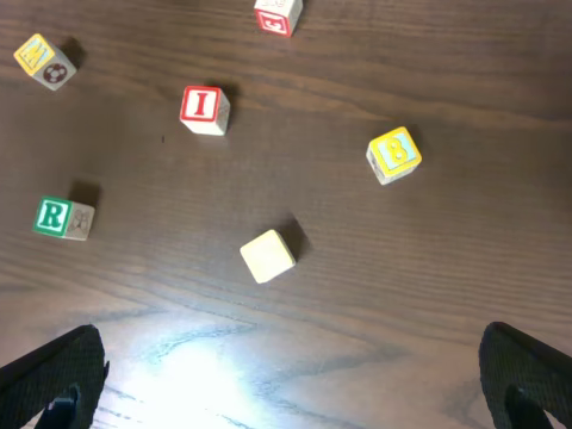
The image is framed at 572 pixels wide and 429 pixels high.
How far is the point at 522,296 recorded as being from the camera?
0.935 ft

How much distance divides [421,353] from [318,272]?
0.317ft

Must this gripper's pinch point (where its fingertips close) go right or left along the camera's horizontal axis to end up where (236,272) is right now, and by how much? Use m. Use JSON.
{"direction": "left", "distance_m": 0.040}

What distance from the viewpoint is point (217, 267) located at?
0.32m

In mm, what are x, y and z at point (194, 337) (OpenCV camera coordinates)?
(-73, 99, 312)

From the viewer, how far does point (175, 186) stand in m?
0.33

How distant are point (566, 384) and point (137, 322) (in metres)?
0.31

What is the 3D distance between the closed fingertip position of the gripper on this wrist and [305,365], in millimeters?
219

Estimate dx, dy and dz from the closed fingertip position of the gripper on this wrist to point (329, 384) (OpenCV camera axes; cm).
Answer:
(3.3, 9.5, 19.9)

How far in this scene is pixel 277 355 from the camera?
0.989ft

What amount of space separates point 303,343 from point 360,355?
0.145 feet

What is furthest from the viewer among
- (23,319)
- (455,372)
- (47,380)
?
(23,319)

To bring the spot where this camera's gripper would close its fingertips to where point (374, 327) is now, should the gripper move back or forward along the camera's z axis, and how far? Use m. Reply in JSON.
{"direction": "forward", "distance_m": 0.200}

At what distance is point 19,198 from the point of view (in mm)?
349

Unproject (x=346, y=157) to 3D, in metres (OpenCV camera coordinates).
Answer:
(0.049, -0.046, 0.317)

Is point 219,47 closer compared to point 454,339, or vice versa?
point 454,339

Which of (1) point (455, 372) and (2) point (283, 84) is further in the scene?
(2) point (283, 84)

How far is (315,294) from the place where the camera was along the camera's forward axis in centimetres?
30.4

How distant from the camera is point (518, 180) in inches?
11.69

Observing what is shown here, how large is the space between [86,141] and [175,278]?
15.2cm

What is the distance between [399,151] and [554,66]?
0.502 feet

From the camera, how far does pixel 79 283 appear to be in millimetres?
331

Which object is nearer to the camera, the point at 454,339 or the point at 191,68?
the point at 454,339

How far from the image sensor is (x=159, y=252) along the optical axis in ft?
1.07

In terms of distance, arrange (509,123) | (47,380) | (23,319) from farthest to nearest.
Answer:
(23,319) → (509,123) → (47,380)

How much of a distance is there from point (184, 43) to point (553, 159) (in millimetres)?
325

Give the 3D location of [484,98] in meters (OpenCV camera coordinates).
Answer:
(0.160, -0.094, 0.309)
